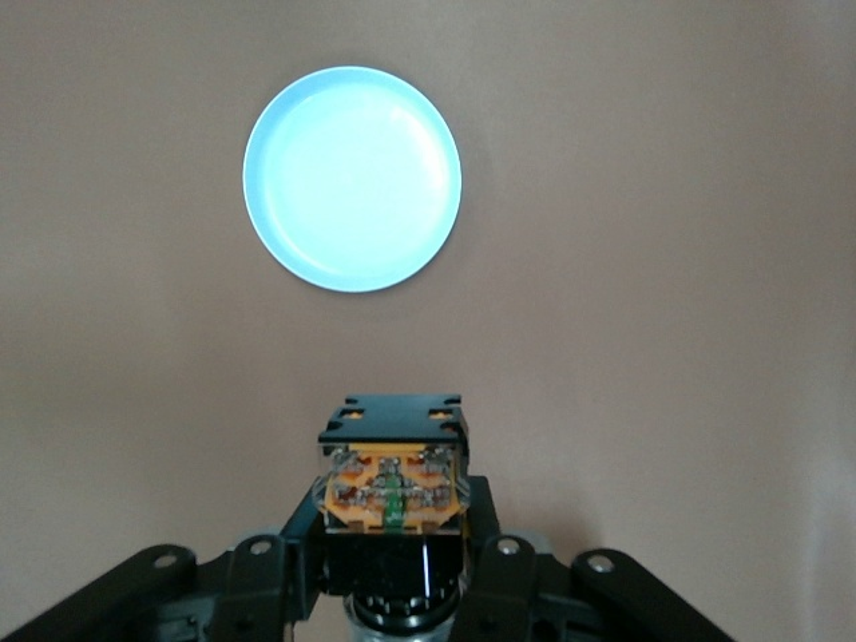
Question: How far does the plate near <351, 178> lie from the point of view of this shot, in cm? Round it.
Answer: The plate near <351, 178> sits 45 centimetres from the camera.

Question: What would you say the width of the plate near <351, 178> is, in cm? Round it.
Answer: From the image, the width of the plate near <351, 178> is estimated at 19 centimetres.

